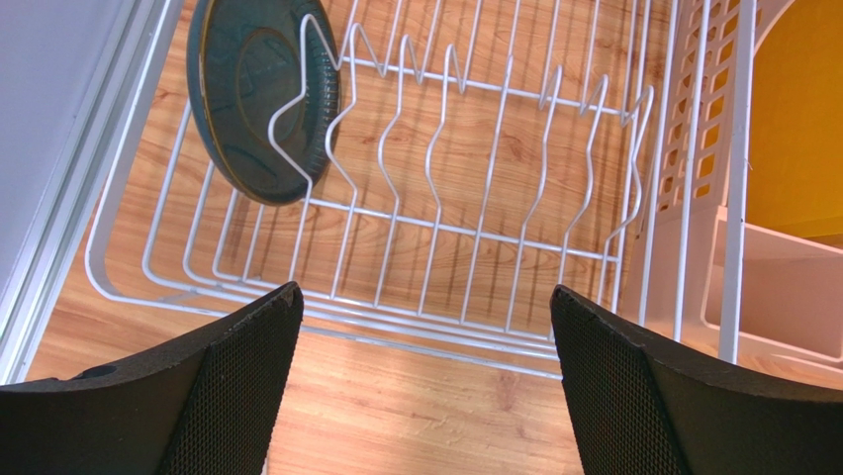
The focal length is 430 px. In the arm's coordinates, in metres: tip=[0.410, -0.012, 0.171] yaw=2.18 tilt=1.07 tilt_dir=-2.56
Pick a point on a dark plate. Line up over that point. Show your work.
Dark plate: at (257, 89)
Going straight down, the gripper lands at: (413, 310)
Offset right in the image: about -0.099 m
Offset up in the image: about 0.126 m
Image right, in the arm's axes = (cos(yaw), sin(yaw)) = (cos(2.18), sin(2.18)) = (-0.572, 0.820)
Image up, in the arm's axes = (-sin(yaw), cos(yaw)) = (-0.820, -0.572)
Move = offset right * image right + offset up * image up = -0.099 * (-0.572, 0.820) + 0.126 * (-0.820, -0.572) = (-0.047, -0.153) m
Target = tip + move = (0.410, -0.012) + (-0.047, -0.153) = (0.363, -0.165) m
Length of the move = sqrt((-0.047)^2 + (-0.153)^2) = 0.160 m
Lined up before moving (within 0.02 m)? 0.160 >= 0.02, so no
